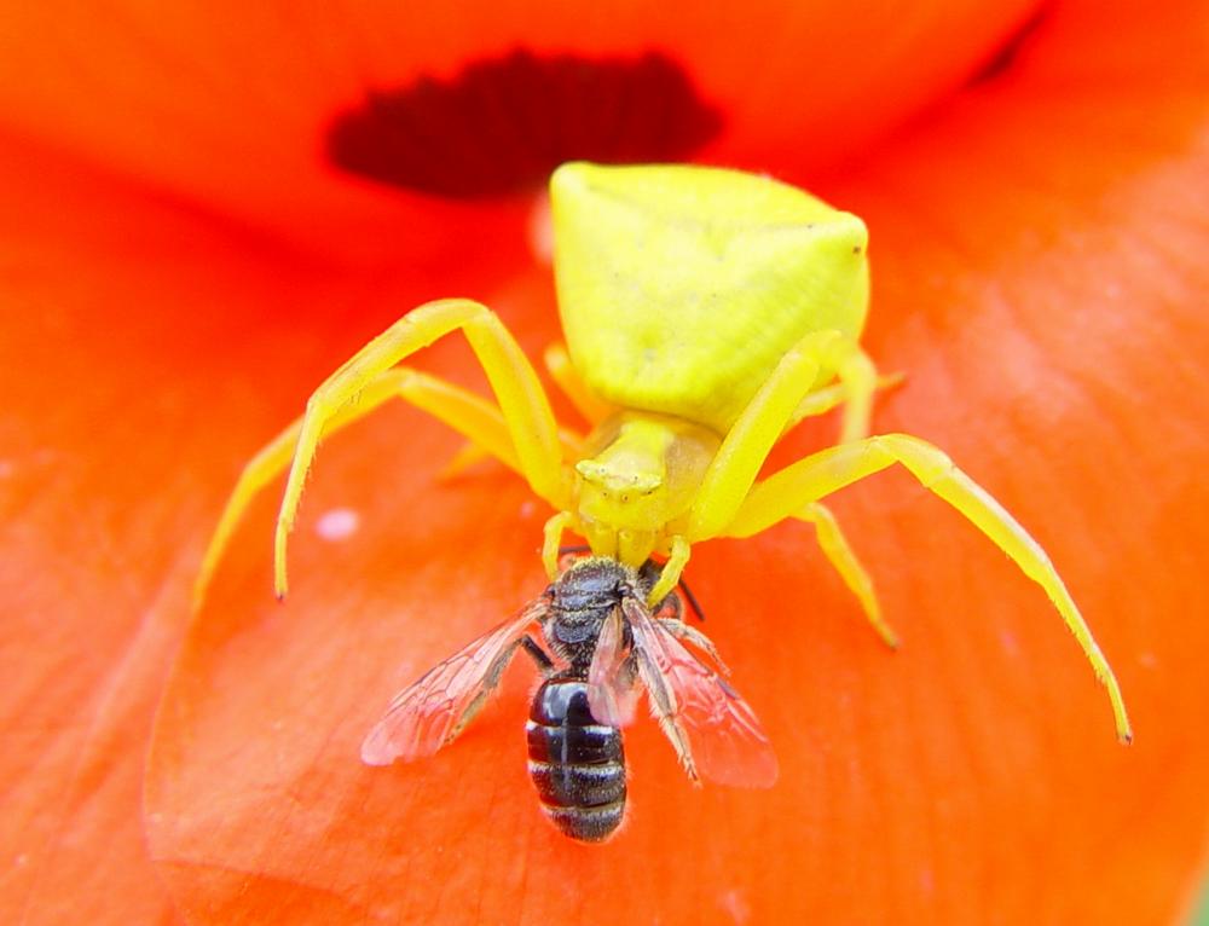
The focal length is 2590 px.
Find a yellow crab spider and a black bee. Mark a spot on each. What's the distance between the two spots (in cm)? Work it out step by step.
Yellow crab spider: pixel (666, 381), depth: about 5.8 cm
Black bee: pixel (590, 695), depth: about 5.2 cm
Offset in the image plane: about 0.7 cm
Depth offset = 5.8 - 5.2 = 0.6 cm
Distance = sqrt(offset in the image plane^2 + depth offset^2) = sqrt(0.7^2 + 0.6^2) = 0.9 cm
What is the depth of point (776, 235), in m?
0.056
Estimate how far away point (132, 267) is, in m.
0.061
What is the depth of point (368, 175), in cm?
5.8
